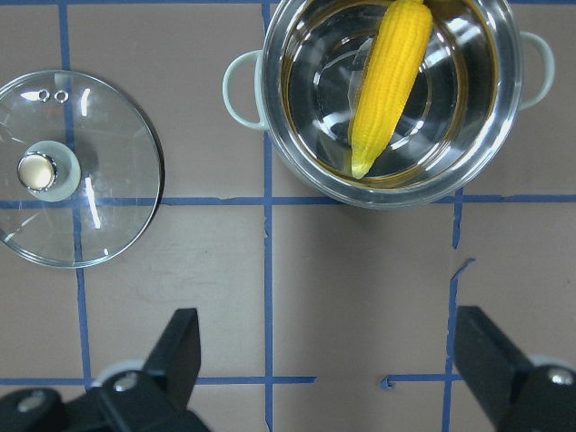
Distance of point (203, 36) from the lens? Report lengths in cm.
I'd say 50.6 cm.
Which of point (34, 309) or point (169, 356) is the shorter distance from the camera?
Looks like point (169, 356).
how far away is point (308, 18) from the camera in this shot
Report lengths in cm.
Roughly 41.2 cm.
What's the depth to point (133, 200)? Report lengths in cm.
It's about 53.4 cm away.
